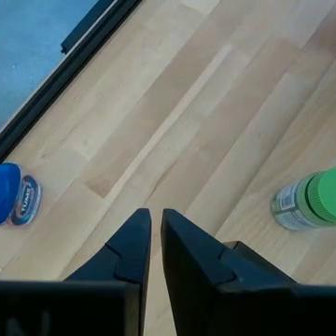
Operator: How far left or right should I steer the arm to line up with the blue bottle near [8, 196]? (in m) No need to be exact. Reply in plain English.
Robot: The side offset from the fingertips to the blue bottle near [8, 196] works out to 0.14 metres to the left.
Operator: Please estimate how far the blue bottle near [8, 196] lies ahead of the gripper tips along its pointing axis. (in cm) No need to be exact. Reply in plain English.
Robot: The fingertips would come level with the blue bottle near [8, 196] after a forward move of 19 centimetres.
